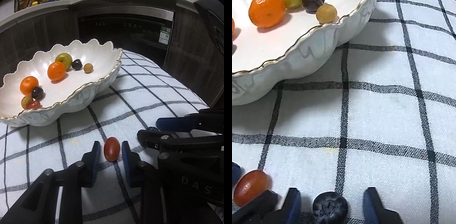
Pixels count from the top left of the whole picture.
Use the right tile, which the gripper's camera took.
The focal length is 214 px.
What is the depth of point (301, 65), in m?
0.13
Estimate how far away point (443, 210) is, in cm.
11.0
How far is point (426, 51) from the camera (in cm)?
17.4
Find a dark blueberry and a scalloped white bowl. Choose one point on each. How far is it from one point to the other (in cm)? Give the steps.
Dark blueberry: at (330, 210), depth ≈ 11.4 cm
Scalloped white bowl: at (294, 60), depth ≈ 12.2 cm
Difference in the image plane ≈ 8.9 cm
Depth difference = 12.2 - 11.4 = 0.8 cm
Distance = sqrt(difference in the image plane^2 + depth difference^2) = sqrt(8.9^2 + 0.8^2) = 8.9 cm
